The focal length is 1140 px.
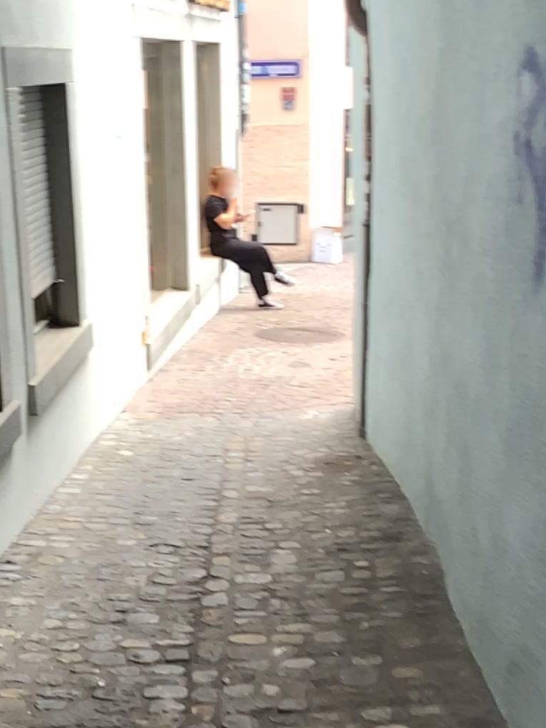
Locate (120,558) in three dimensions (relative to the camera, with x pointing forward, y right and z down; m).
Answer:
(4.28, -0.57, 0.73)

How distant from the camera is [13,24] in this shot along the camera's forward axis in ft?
14.4

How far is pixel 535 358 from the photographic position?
2.85 m

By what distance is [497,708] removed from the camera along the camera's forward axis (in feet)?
10.1

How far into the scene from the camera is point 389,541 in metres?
4.45

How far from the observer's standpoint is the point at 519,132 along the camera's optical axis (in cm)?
291

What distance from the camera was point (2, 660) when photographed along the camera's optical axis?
3397 millimetres

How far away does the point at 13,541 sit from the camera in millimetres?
4379

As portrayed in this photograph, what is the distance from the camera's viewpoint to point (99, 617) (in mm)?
3734

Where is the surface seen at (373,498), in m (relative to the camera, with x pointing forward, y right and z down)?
(4.98, 0.44, 0.59)

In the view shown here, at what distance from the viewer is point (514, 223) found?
3.02m

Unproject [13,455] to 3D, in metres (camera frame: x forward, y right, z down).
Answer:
(4.39, -1.01, 0.36)

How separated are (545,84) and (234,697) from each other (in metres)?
1.83
